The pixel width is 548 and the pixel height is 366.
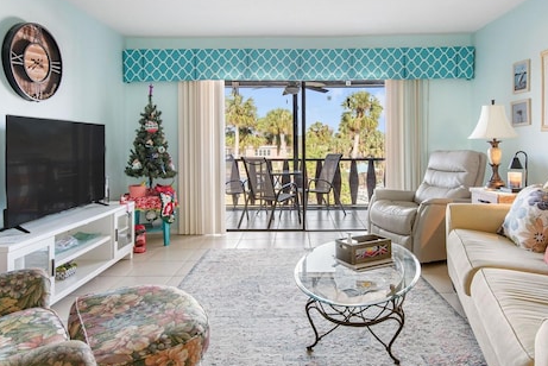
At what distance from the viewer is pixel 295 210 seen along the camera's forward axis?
5812mm

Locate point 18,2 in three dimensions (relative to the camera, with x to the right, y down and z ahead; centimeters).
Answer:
(-182, -129, 276)

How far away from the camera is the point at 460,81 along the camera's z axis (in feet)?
14.1

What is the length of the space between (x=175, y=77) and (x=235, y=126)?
5.84 ft

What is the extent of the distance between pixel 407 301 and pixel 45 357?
2188 mm

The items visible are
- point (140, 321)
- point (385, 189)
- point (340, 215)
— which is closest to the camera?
point (140, 321)

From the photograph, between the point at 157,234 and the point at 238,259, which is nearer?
the point at 238,259

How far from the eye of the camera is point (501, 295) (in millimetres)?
1605

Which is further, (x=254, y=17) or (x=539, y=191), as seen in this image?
(x=254, y=17)

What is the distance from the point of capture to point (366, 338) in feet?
7.01

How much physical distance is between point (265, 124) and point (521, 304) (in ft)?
15.8

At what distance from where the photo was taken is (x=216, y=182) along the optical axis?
455 centimetres

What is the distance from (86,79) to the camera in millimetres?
3670

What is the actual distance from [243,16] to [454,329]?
3.13m

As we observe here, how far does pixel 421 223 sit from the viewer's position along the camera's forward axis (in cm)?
322

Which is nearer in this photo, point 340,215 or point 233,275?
point 233,275

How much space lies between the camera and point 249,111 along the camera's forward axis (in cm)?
602

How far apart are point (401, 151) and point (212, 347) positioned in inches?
123

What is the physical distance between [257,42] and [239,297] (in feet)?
9.53

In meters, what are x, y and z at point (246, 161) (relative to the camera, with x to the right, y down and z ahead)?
(-0.35, -0.30, 5.04)

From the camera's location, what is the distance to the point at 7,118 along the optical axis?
7.89 feet

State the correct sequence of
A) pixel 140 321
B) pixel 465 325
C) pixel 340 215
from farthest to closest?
pixel 340 215 → pixel 465 325 → pixel 140 321

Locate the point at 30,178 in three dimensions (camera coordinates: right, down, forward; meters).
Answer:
(-1.61, -0.03, 2.64)
